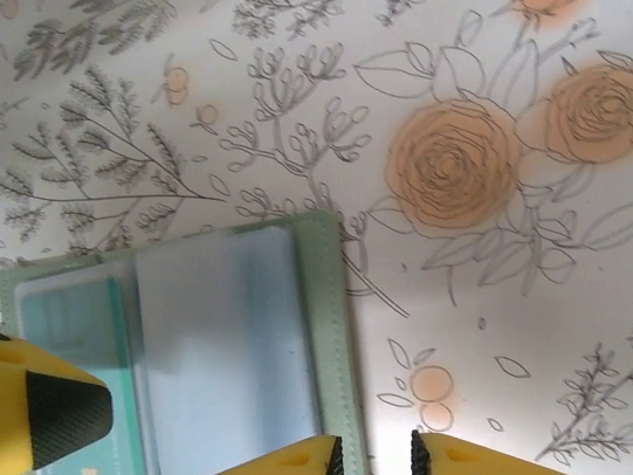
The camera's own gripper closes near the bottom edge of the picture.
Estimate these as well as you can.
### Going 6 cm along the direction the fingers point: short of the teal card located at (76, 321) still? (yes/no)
Yes

